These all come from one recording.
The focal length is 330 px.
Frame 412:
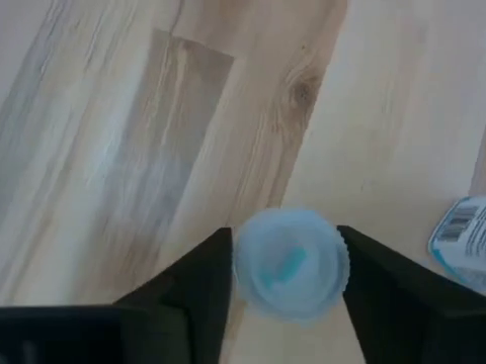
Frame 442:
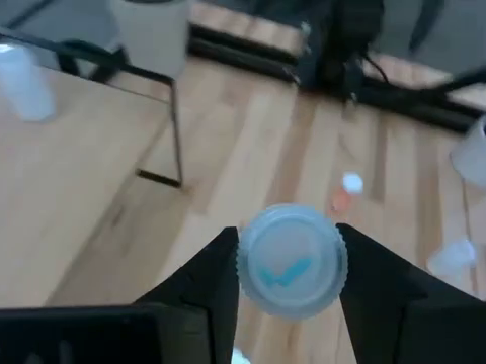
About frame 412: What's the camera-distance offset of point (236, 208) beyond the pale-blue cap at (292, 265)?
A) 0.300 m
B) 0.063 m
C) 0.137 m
B)
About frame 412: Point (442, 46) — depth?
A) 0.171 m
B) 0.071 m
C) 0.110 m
A)
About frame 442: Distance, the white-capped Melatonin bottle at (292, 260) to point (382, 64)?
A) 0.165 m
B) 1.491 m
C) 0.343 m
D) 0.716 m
D)
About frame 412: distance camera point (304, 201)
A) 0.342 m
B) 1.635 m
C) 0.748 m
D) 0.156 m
D)
